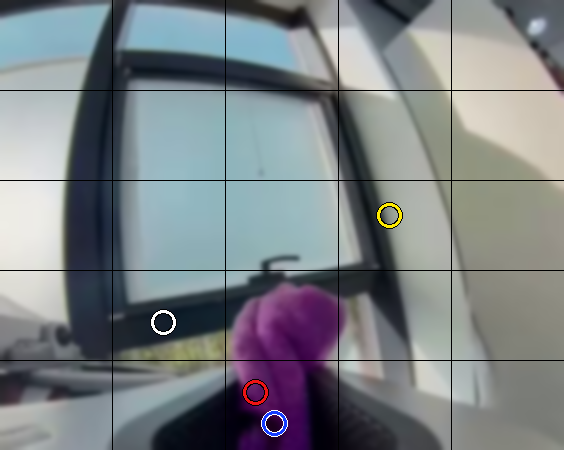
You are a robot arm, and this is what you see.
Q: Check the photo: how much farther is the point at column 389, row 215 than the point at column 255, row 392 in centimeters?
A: 74.9 centimetres
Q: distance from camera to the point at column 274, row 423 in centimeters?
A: 7.2 centimetres
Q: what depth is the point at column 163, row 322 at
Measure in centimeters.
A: 49.8 centimetres
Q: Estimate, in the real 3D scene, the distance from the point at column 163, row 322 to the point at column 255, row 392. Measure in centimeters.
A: 52.9 centimetres
